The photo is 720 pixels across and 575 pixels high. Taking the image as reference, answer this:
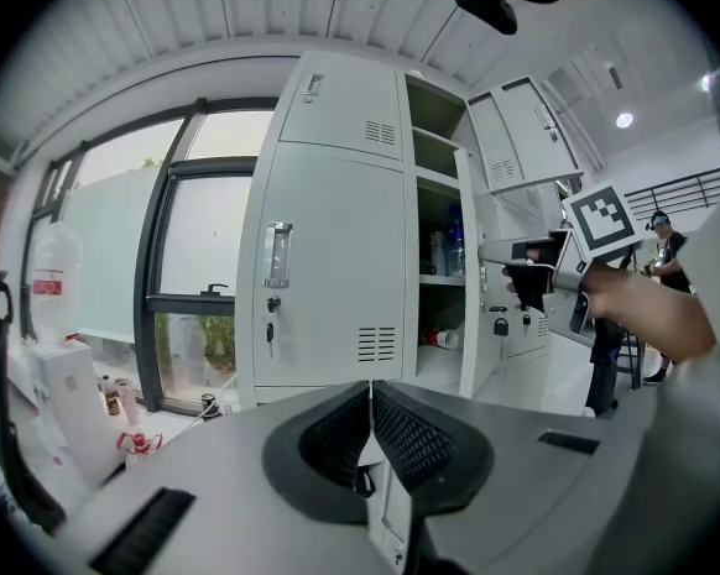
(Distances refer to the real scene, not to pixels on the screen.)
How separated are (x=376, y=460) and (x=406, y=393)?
44.9 centimetres

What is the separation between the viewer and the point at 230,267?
919 mm

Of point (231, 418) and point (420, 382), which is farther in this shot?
point (420, 382)

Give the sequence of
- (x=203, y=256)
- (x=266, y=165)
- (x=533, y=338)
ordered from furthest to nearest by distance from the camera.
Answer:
(x=203, y=256) > (x=533, y=338) > (x=266, y=165)

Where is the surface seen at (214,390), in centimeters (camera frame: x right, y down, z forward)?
(-89.2, 62.0, 89.8)

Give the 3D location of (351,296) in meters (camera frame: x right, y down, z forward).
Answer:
(-0.014, 0.015, 0.316)

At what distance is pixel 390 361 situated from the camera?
32.5cm

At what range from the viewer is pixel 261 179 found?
0.951ft

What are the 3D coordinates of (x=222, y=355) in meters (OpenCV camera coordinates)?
(-0.821, 0.399, 0.940)

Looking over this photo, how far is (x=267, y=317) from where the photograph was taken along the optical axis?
0.925 feet

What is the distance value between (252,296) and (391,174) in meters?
0.348

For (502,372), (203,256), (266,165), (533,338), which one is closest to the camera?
(266,165)

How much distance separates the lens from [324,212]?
1.029 feet

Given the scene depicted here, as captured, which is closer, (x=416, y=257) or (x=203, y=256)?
(x=416, y=257)

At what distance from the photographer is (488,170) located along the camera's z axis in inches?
16.82

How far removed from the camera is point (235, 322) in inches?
10.58

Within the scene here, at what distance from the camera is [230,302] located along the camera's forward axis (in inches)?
34.90

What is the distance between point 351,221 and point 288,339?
22.7 cm

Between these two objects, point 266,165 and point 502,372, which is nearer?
point 266,165

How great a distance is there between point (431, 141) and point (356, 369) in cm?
65.6

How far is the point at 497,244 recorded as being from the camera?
201mm

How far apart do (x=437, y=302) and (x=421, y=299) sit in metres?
0.099

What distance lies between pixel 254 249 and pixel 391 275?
0.239 metres
